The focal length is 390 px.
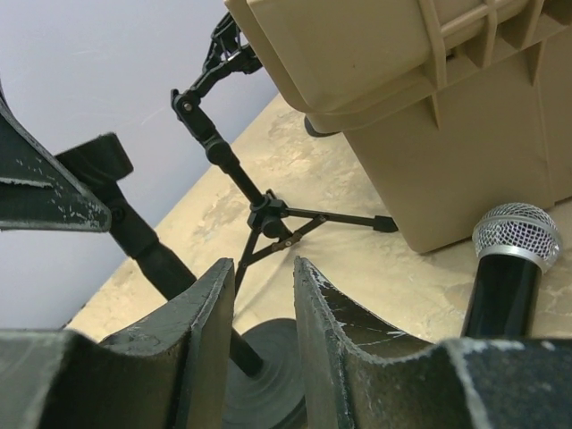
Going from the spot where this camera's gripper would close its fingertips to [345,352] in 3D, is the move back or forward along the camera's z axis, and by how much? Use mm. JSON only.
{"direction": "back", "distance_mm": 79}

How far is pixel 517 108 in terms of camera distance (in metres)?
0.237

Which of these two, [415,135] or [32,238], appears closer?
[415,135]

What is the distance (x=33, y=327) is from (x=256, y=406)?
493 millimetres

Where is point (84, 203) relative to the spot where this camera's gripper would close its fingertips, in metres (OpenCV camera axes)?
(-0.101, -0.034, 0.059)

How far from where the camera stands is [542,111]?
0.788ft

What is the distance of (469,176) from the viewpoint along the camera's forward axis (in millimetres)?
270

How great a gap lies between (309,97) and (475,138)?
134mm

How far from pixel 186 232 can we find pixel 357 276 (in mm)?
310

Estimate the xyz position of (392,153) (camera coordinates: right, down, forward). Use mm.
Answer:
(68, -39, 254)

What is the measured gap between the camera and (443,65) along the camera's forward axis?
0.535 feet

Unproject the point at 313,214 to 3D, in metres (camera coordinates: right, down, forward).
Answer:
(0.026, 0.001, 0.383)

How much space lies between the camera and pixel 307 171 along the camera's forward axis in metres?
0.521

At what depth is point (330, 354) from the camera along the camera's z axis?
0.255ft

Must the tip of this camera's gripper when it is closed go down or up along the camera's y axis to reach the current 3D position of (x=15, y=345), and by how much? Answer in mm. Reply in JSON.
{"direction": "up", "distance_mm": 17}

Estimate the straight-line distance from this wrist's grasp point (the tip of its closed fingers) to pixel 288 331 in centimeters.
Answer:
19.3

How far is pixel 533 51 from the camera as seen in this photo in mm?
207

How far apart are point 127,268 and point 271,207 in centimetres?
33.0

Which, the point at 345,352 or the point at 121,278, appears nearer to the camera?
the point at 345,352

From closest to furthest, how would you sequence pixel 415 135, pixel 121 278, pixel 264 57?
pixel 264 57 → pixel 415 135 → pixel 121 278

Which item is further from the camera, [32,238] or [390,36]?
[32,238]

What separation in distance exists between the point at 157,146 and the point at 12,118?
1.722ft

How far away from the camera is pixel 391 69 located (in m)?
0.160

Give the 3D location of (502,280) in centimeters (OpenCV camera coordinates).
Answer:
(13.1, 4.0, 24.1)

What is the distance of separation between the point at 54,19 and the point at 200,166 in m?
0.332

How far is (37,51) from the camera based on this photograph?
0.554m

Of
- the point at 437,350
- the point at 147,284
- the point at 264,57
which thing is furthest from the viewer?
the point at 147,284
